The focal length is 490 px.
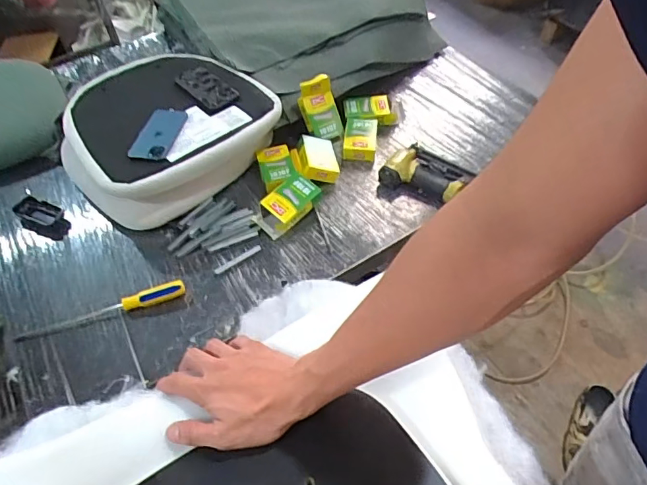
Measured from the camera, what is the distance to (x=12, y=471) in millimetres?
406

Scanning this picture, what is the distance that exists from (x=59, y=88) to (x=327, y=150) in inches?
31.04

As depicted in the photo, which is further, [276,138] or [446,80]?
[446,80]

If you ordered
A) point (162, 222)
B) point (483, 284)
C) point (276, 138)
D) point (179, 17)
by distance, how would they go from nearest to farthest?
1. point (483, 284)
2. point (162, 222)
3. point (276, 138)
4. point (179, 17)

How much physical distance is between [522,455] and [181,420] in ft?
1.012

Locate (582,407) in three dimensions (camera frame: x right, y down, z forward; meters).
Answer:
(0.666, 0.426, 1.260)

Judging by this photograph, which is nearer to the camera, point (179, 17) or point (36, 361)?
point (36, 361)

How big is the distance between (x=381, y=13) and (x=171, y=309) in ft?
3.332

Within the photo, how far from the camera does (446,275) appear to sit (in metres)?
0.306

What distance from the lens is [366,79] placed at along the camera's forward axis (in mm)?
1308

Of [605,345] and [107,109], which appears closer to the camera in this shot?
[107,109]

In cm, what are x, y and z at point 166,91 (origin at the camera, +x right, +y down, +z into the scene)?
(-36.2, -34.9, 112.8)

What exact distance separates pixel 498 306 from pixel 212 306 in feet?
2.279

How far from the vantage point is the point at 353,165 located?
1.138 meters

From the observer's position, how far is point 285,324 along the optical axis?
0.514 meters

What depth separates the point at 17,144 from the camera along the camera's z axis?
1165mm

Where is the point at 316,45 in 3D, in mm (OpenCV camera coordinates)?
(-20, -537, 1330)

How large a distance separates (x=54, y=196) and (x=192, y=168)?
0.345 meters

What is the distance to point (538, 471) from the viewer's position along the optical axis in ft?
1.335

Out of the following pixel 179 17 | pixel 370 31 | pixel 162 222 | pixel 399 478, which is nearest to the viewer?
pixel 399 478

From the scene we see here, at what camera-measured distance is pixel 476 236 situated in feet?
0.939

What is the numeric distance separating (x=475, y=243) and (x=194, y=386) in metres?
0.303

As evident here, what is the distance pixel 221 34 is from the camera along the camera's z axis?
1.309 metres
